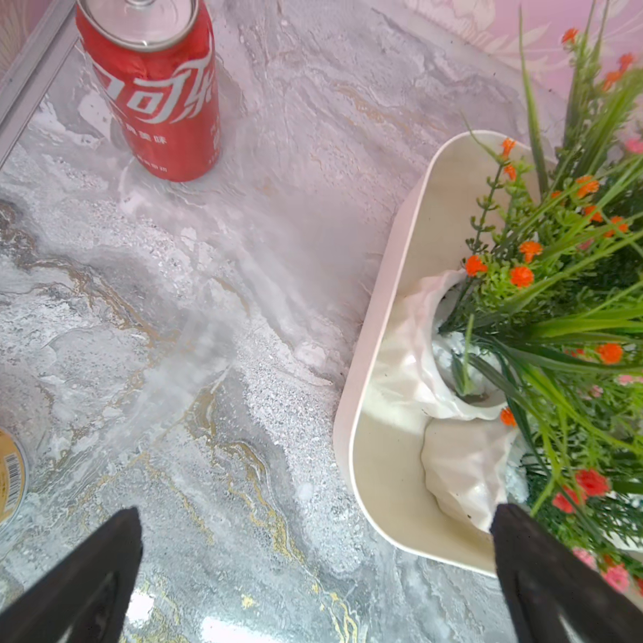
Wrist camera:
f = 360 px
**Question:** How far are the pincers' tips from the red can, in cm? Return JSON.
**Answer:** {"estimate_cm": 19.8}

